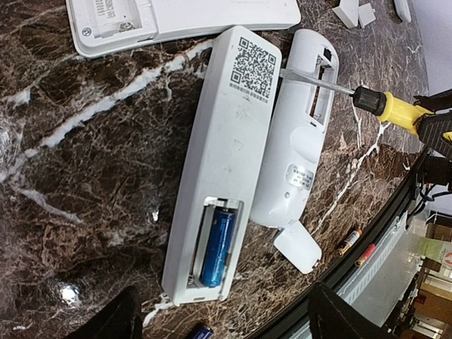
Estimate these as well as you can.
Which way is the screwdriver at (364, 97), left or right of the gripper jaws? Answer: Right
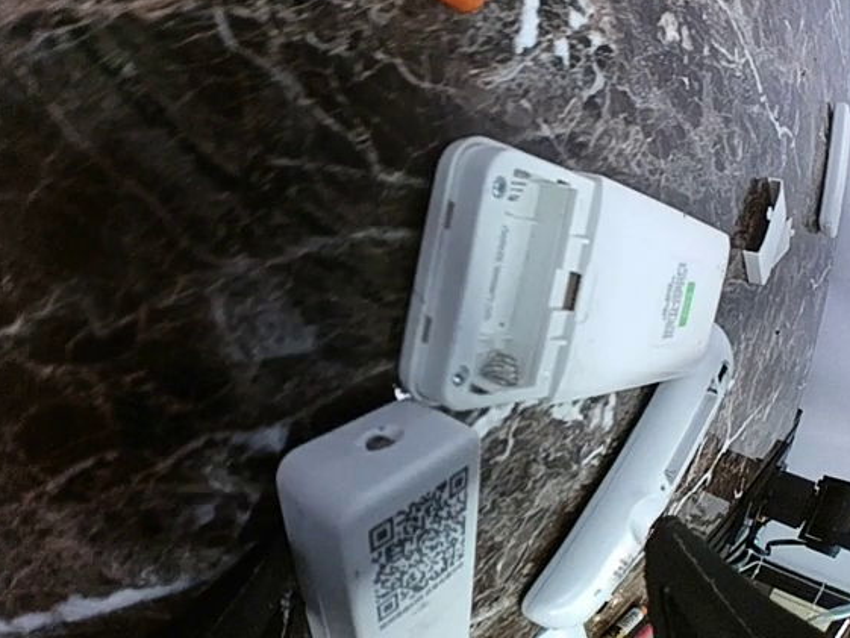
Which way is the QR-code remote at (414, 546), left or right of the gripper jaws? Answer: Left
